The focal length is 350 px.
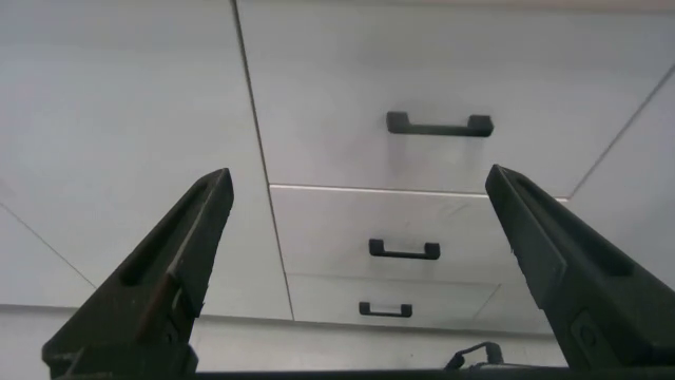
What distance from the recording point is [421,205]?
456 millimetres

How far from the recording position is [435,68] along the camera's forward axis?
30.7cm

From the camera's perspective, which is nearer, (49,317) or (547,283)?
(547,283)

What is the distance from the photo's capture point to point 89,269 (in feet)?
2.107

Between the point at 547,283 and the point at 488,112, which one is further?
the point at 488,112

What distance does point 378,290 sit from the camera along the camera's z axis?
25.77 inches

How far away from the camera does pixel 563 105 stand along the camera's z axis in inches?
13.09

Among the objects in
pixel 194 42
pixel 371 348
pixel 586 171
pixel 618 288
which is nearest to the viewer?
pixel 618 288

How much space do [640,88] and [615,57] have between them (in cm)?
5.1

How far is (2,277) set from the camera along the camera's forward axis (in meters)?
0.687

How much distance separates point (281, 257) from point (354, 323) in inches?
12.01

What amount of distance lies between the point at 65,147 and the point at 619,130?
2.017 ft

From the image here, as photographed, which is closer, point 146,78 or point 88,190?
point 146,78

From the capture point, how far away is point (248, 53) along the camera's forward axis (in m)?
0.300

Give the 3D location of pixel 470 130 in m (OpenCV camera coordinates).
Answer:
(0.134, -0.065, 0.340)

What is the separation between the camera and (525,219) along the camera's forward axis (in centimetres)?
10.2

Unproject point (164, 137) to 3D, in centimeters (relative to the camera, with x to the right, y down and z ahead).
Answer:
(-19.1, -6.4, 37.9)

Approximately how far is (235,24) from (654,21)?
33.5 cm

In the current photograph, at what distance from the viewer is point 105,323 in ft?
0.226

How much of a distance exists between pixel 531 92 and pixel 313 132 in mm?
216

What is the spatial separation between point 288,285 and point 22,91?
18.48 inches

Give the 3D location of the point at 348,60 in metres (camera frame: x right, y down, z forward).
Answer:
(0.011, -0.120, 0.303)

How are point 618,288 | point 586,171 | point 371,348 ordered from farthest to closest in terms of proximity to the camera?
point 371,348 > point 586,171 > point 618,288
